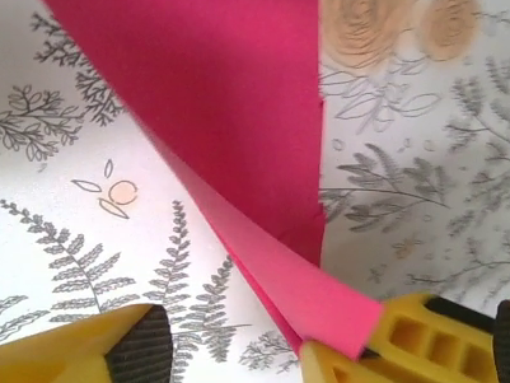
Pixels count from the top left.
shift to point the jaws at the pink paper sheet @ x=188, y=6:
0.04 m to the left / 0.05 m up
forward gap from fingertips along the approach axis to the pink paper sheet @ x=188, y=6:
0.06 m
